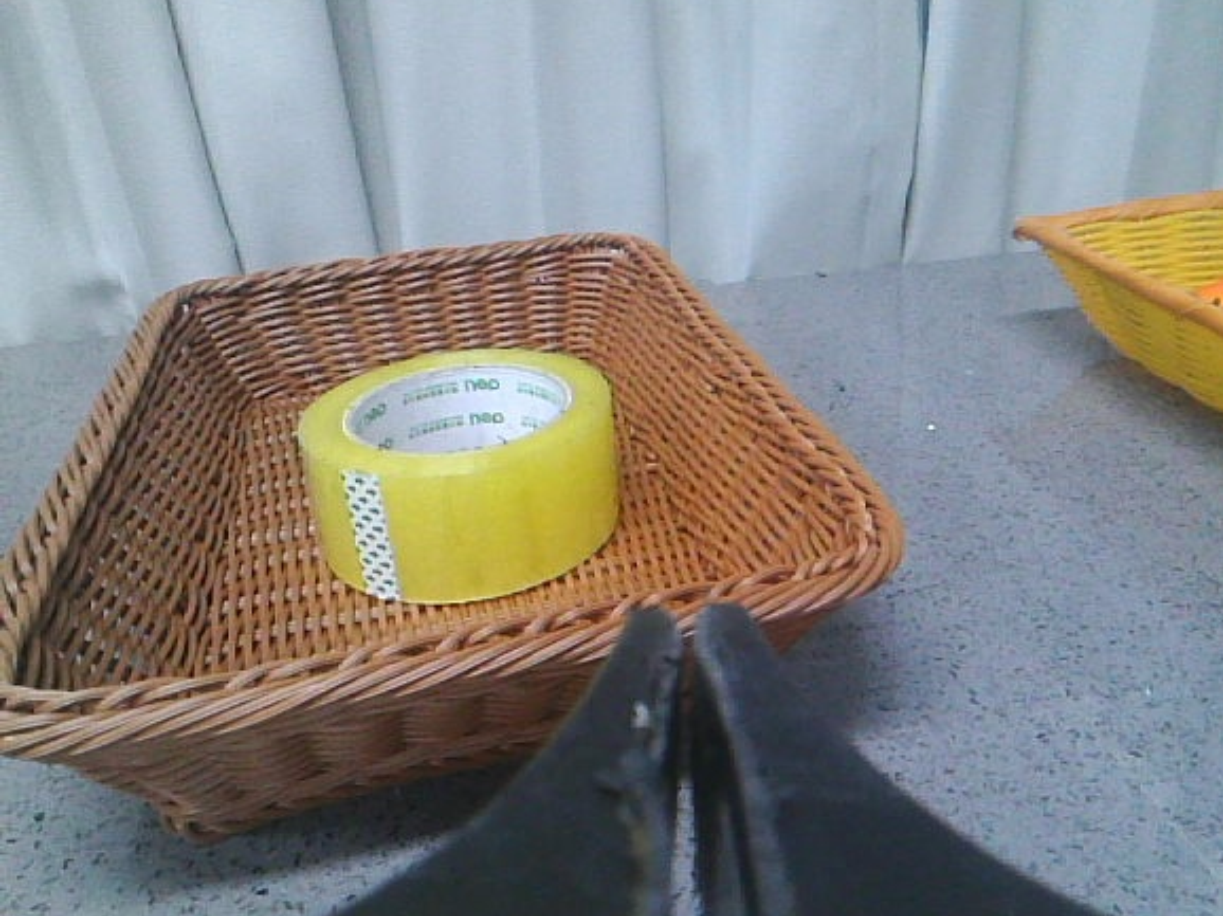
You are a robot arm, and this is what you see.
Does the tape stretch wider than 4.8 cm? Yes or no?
yes
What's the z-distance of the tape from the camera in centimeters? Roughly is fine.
Roughly 33 cm from the viewpoint.
